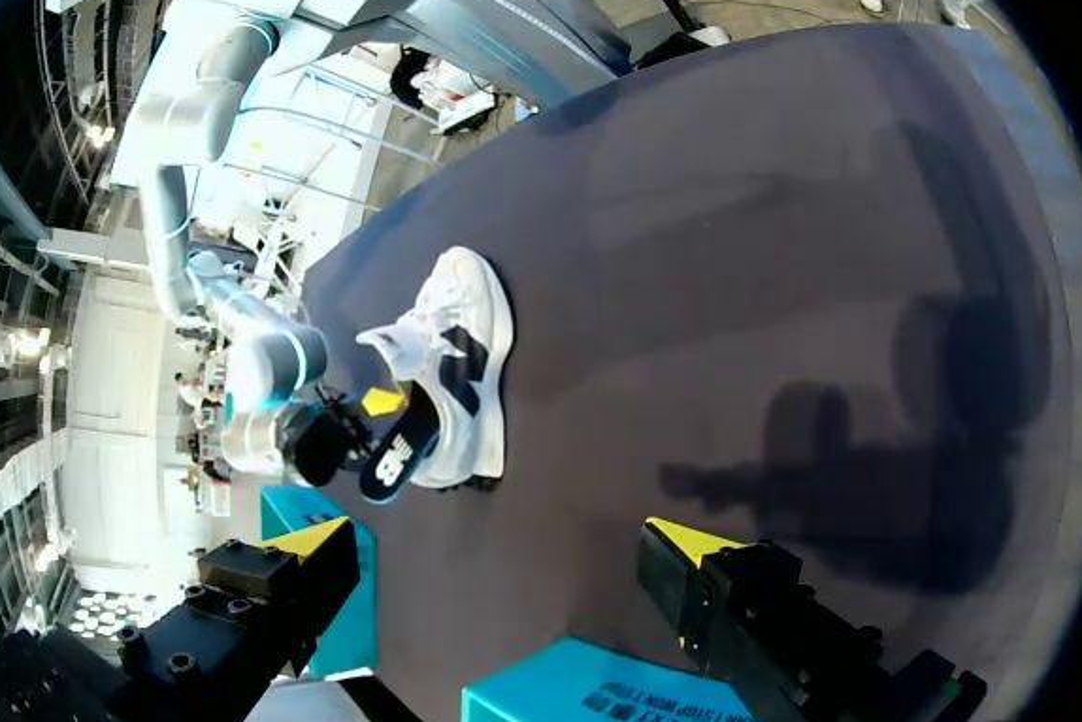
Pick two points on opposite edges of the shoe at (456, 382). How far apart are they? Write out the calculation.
Actual size ≈ 23.2 cm
Endpoints: (420, 289), (494, 478)
Size in pixels = sqrt((494 - 420)^2 + (478 - 289)^2) = 203 px
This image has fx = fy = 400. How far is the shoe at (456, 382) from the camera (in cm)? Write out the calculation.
Depth = focal length * actual size / size in pixels = 400 * 23.2 / 203 = 45.7 cm
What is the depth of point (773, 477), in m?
0.245
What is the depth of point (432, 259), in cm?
60.9
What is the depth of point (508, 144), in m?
0.516
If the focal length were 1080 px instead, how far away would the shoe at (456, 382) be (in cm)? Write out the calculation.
Depth = focal length * actual size / size in pixels = 1080 * 23.2 / 203 = 123.4 cm
